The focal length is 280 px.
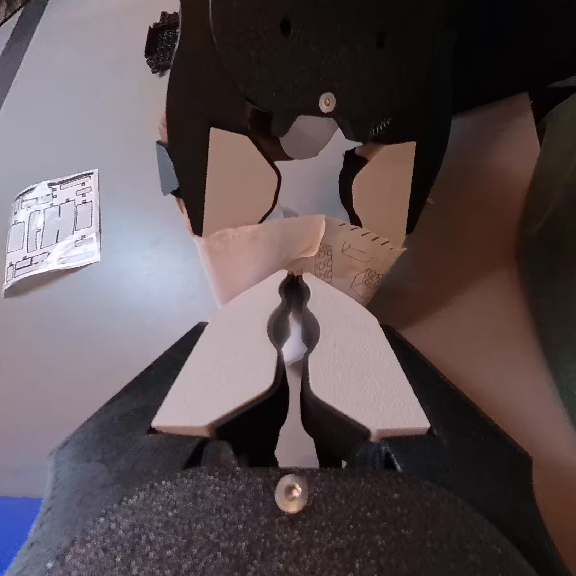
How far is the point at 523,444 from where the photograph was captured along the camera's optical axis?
14.7cm

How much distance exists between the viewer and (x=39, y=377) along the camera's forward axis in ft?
0.770

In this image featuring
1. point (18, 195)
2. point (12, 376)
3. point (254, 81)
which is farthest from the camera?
point (18, 195)

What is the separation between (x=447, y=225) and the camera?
0.197 m

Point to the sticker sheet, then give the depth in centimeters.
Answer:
(53,229), 27.9 centimeters

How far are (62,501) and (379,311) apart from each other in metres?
0.173

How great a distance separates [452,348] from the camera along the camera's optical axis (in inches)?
6.73

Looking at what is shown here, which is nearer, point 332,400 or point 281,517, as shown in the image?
point 281,517

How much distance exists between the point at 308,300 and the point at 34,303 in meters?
0.280

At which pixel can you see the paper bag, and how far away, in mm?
[259,251], 124 mm

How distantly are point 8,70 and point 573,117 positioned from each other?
2.062ft

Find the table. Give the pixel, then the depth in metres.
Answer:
(105, 343), 0.231 metres

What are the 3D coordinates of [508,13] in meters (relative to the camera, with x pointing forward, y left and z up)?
(0.218, -0.169, 0.208)

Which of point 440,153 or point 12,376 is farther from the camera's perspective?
point 12,376

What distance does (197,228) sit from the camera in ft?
0.380

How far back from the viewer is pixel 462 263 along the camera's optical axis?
0.611 feet

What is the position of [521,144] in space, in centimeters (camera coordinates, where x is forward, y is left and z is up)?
(20.3, -17.0, 10.3)

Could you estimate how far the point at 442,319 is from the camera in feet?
0.583

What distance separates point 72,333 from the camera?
242 millimetres

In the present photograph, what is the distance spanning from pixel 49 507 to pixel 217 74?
11.5 cm
